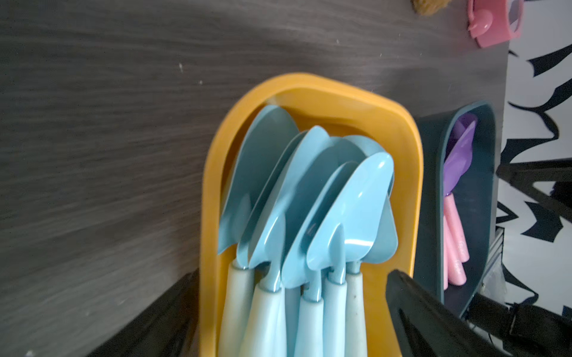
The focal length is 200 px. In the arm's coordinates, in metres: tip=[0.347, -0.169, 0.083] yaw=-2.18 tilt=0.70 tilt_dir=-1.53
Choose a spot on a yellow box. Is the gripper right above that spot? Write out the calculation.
Yellow box: pixel (356, 104)
Where the gripper would land: (242, 238)
Gap right in the picture ≈ 0.047 m
Gap up in the picture ≈ 0.084 m
Picture right, in the arm's axes = (cos(yaw), sin(yaw)) = (cos(-2.18), sin(-2.18)) = (-0.572, -0.820)
Picture up, in the arm's axes = (-sin(yaw), cos(yaw)) = (0.820, -0.572)
Move = gap right × picture right + gap up × picture up = 0.047 × (-0.572, -0.820) + 0.084 × (0.820, -0.572) = (0.042, -0.087) m
Target = tip + move = (0.347, -0.169) + (0.042, -0.087) = (0.389, -0.256) m
Length of the move = √(0.042² + (-0.087)²) = 0.097 m
Lined up (within 0.02 m)? 0.097 ≥ 0.02, so no
